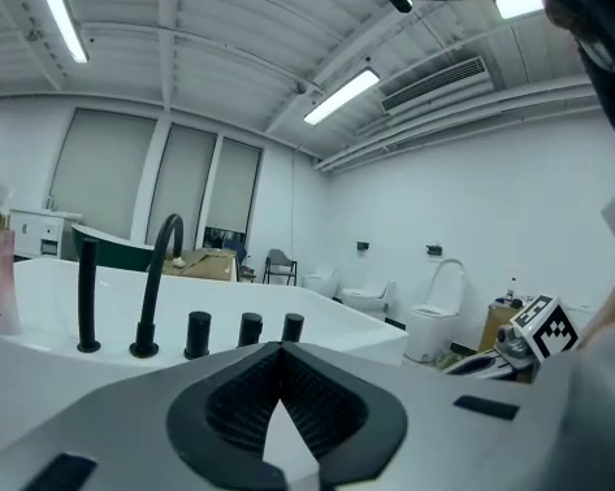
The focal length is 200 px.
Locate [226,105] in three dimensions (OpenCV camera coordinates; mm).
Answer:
(-1272, -2343, 2671)

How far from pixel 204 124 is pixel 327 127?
2.136 m

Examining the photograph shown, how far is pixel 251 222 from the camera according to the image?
336.7cm

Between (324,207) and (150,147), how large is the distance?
3.447 m

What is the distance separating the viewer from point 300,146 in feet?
11.527

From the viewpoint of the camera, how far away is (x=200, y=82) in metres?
2.080

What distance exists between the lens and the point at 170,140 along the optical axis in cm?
257.8

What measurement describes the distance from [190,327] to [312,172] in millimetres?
4089

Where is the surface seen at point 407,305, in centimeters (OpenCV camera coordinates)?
(137.3, 81.4, 253.1)

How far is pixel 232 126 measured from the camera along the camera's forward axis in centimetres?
304.5

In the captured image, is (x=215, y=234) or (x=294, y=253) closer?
(x=215, y=234)

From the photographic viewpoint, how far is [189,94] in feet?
7.527

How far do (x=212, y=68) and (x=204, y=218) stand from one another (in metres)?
2.243

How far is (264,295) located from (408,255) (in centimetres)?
236.2

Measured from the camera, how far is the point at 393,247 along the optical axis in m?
2.865

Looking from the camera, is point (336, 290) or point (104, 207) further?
point (336, 290)

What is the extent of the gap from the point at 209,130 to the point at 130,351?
3665 millimetres

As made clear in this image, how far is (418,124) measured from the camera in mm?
2155

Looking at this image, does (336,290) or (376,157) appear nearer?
(376,157)

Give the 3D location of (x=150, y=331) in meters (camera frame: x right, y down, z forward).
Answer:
(-0.281, 0.162, 0.273)

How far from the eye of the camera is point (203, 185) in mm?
2949
